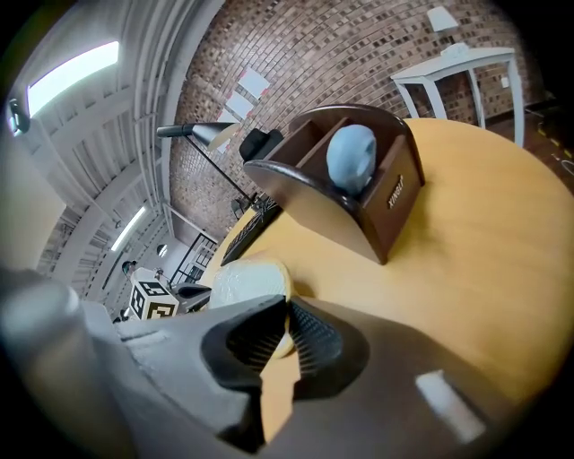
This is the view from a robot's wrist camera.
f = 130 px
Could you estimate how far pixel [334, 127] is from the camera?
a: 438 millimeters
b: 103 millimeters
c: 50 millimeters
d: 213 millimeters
b

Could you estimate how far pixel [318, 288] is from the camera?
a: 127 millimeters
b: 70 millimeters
a

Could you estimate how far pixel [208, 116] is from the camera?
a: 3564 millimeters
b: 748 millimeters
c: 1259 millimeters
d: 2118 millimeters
c

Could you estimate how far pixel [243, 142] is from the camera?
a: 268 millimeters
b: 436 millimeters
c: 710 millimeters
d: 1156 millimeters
d

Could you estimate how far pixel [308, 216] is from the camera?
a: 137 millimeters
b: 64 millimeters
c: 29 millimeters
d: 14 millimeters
a

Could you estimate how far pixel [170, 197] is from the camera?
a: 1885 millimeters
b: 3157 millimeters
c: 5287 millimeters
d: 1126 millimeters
b

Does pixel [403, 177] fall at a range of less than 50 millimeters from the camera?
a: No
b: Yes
a

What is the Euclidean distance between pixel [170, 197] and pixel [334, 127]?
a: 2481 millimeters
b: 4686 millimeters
b

